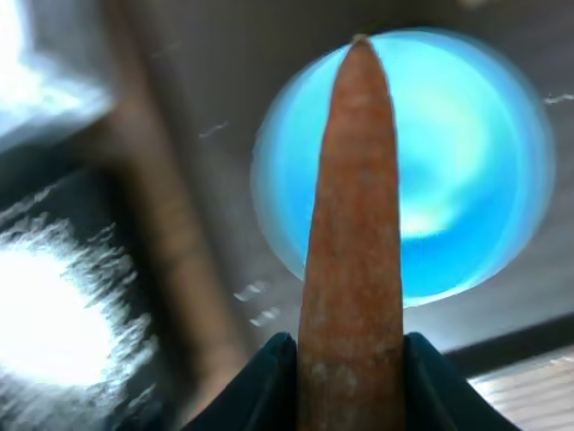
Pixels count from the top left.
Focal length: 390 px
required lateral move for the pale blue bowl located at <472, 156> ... right
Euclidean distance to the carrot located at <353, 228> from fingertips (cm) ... 3.2
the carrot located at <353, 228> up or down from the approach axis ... up
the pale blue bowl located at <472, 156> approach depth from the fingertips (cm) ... 12.6
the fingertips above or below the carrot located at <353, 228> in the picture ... below
